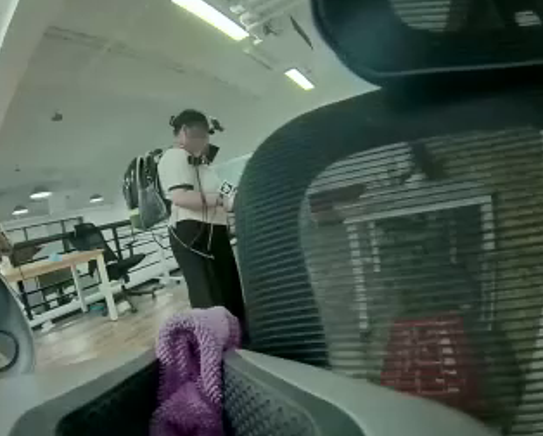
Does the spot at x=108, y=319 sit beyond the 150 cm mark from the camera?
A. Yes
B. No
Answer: A
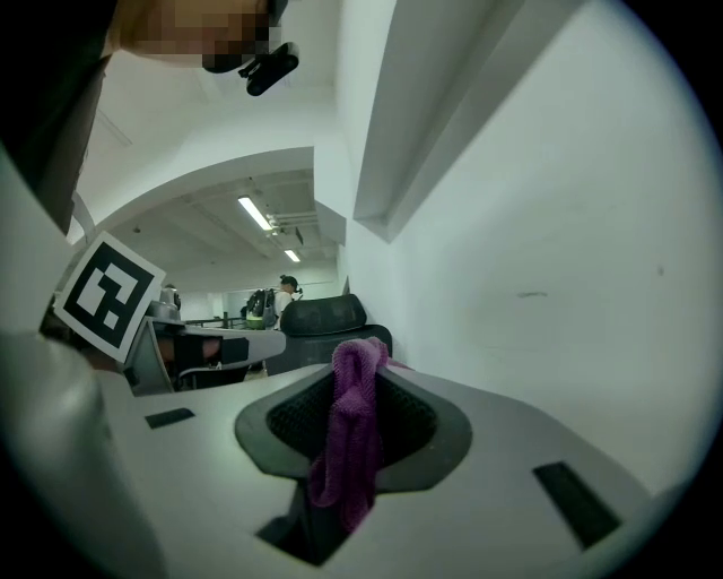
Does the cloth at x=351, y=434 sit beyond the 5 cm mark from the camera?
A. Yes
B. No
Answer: A
